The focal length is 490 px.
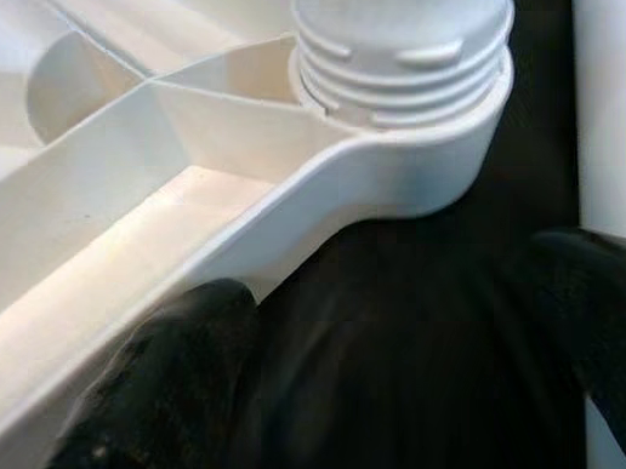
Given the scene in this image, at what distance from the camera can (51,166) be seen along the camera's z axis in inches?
5.34

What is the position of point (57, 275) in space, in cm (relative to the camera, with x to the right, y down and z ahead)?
(-7.2, 1.2, 14.3)

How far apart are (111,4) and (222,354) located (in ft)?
0.559

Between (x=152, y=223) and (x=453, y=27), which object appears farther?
(x=152, y=223)

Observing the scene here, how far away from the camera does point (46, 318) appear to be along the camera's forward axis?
13.4 centimetres

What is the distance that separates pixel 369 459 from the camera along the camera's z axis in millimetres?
105

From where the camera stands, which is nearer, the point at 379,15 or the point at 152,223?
the point at 379,15

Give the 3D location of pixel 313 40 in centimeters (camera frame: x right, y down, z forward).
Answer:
(0.0, -3.9, 9.9)

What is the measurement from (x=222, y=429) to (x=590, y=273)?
65mm

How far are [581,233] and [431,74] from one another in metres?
0.041

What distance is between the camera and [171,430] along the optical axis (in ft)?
0.215

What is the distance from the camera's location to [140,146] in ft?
0.485

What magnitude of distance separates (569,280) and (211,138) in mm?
105

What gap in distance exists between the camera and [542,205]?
0.135m

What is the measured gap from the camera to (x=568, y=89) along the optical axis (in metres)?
0.161

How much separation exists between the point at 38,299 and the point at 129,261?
26 millimetres

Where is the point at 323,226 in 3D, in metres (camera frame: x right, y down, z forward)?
(0.003, -0.002, 0.119)

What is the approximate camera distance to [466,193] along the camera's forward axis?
139 mm

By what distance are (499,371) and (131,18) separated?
7.02 inches

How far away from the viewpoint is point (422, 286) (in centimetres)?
12.5

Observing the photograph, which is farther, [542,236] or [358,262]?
[358,262]
